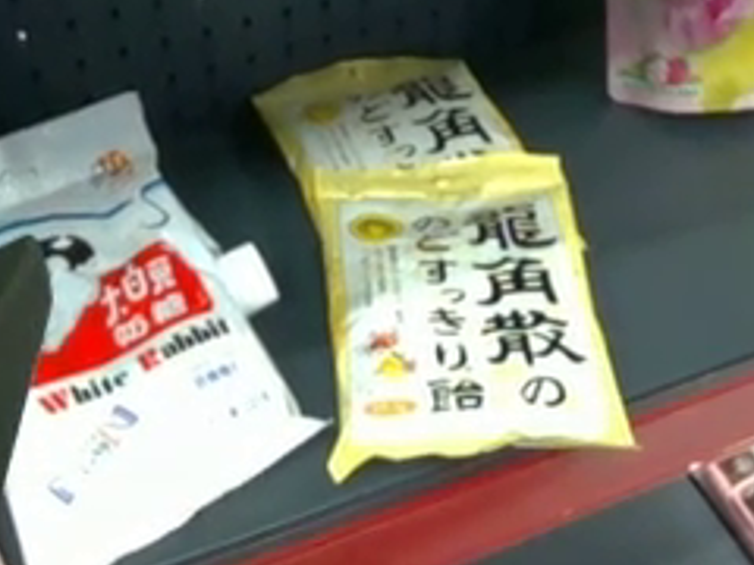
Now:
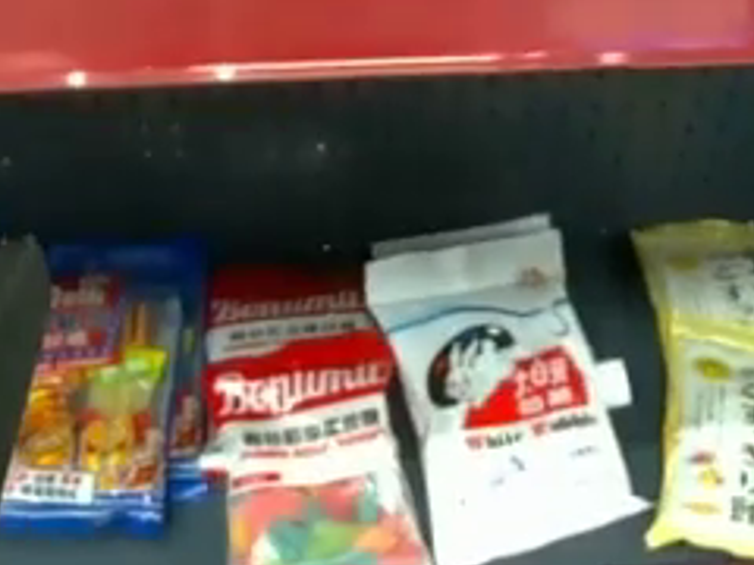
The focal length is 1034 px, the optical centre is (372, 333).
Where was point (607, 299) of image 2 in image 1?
[234, 183]
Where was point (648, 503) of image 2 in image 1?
[325, 421]
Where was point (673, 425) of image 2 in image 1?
[339, 312]
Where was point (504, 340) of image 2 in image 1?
[79, 253]
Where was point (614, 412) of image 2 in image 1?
[256, 315]
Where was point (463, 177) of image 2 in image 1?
out of view
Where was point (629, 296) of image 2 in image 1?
[263, 173]
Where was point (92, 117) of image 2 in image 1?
out of view
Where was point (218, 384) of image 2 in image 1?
out of view
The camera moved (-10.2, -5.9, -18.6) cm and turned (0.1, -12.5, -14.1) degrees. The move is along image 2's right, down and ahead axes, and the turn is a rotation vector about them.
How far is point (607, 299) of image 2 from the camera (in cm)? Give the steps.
Same point in image 1: (234, 183)
Lens distortion: small
Corrected for the turn = (234, 183) rotated by (-0.1, 12.5, 14.1) degrees = (499, 184)
Shift in y = 184 - 299 = -115 px
Pixels from centre = 184 - 333 = -149 px
Depth = (focal length * move down - pixels from centre * move ahead) / shift = (1034 * (-5.9) - (-149) * (-18.6)) / (-115) = (-6100.6 - 2771.4) / (-115) = -8872 / (-115) = 77.1 cm
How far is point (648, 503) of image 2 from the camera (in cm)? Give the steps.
Same point in image 1: (325, 421)
Lens distortion: small
Corrected for the turn = (325, 421) rotated by (-0.1, 12.5, 14.1) degrees = (529, 438)
Shift in x = 529 - 648 = -119 px
Pixels from centre = 529 - 372 = 157 px
Depth = (focal length * move right - pixels from centre * move ahead) / shift = (1034 * (-10.2) - 157 * (-18.6)) / (-119) = (-10546.8 - (-2920.2)) / (-119) = -7626.6 / (-119) = 64.1 cm
